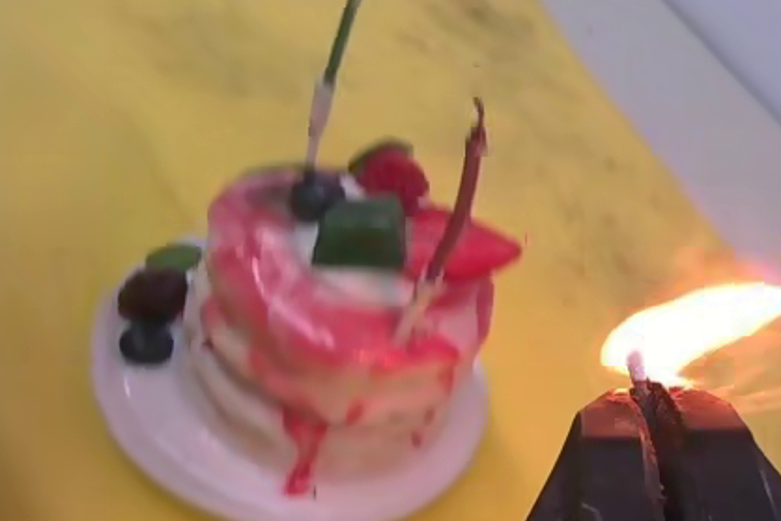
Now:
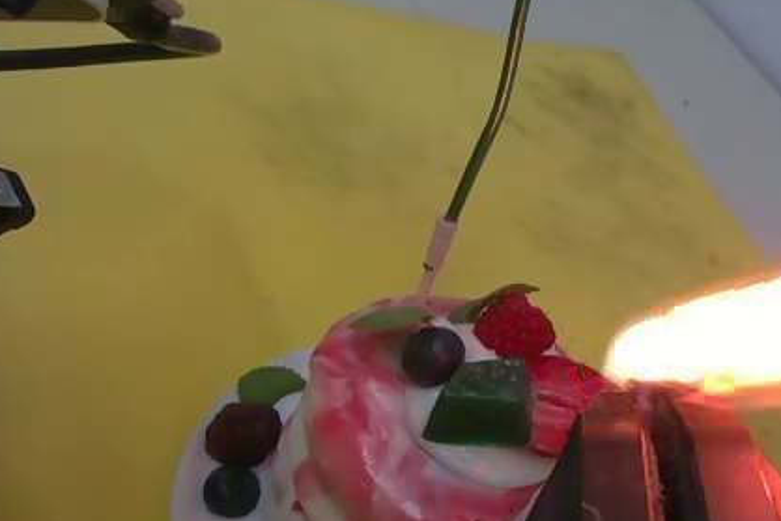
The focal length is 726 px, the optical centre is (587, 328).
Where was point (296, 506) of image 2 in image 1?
[205, 344]
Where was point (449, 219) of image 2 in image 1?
[327, 82]
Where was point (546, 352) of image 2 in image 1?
[420, 198]
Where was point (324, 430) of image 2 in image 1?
[222, 267]
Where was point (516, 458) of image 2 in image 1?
[394, 279]
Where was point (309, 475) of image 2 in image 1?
[213, 310]
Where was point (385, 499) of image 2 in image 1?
[280, 318]
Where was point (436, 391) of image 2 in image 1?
[319, 223]
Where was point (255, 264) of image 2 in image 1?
[157, 162]
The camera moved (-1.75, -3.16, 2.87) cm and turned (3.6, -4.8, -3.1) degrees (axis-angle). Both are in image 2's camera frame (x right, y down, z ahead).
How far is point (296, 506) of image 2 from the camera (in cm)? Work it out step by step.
In image 1: (205, 344)
Lens distortion: small
With the camera's turn undone = (205, 344) rotated by (-3.6, 4.8, 3.1) degrees = (277, 370)
Disparity in y = 370 - 506 = -136 px
Pixels from centre = 370 - 328 = 42 px
Depth = (focal length × move down - pixels from centre × move ahead) / disparity = (726 × (-3.16) - 42 × 2.87) / (-136) = (-2294.16 - 120.54) / (-136) = -2414.7 / (-136) = 17.8 cm
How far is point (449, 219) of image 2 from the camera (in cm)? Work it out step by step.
In image 1: (327, 82)
Lens distortion: small
With the camera's turn undone = (327, 82) rotated by (-3.6, 4.8, 3.1) degrees = (410, 126)
Disparity in y = 126 - 219 = -93 px
Pixels from centre = 126 - 328 = -202 px
Depth = (focal length × move down - pixels from centre × move ahead) / disparity = (726 × (-3.16) - (-202) × 2.87) / (-93) = (-2294.16 - (-579.74)) / (-93) = -1714.42 / (-93) = 18.4 cm
